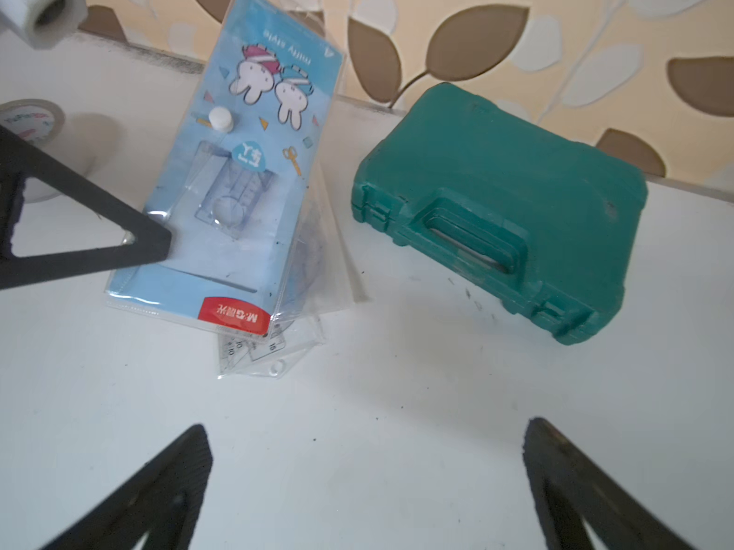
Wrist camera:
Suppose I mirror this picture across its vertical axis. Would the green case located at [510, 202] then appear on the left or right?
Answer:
Left.
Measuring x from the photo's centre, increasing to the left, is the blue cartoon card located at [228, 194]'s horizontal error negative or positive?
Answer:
Positive.
